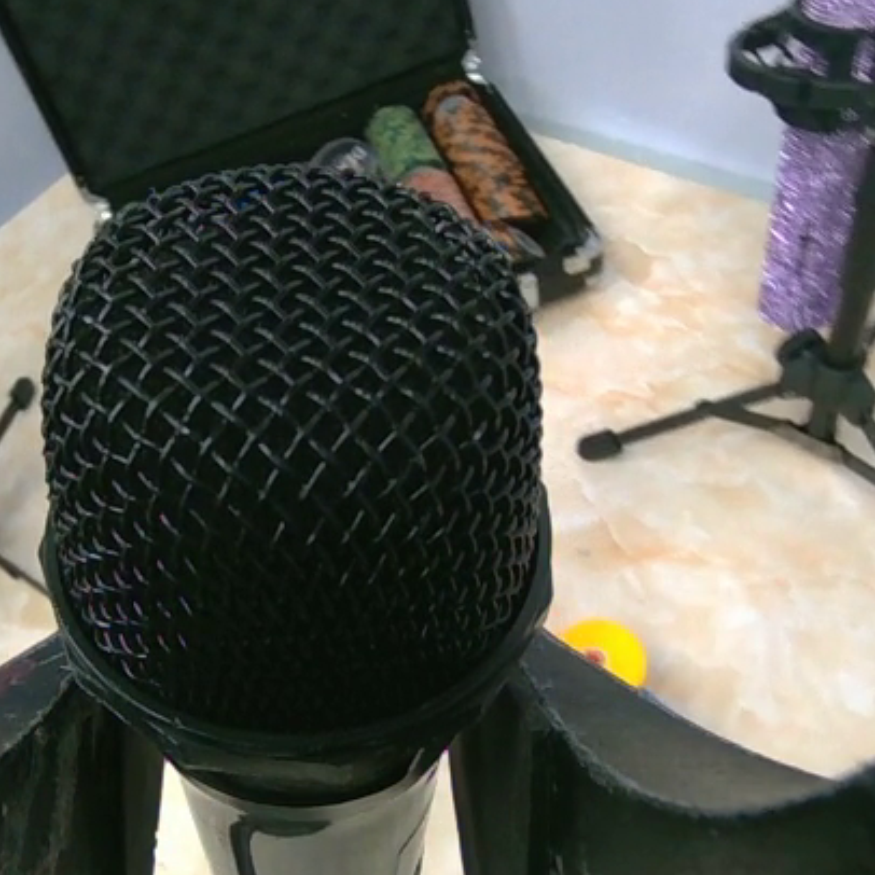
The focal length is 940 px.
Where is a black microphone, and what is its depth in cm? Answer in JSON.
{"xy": [294, 552], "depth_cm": 7.6}
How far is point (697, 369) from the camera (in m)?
0.51
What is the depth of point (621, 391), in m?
0.51
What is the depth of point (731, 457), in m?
0.47
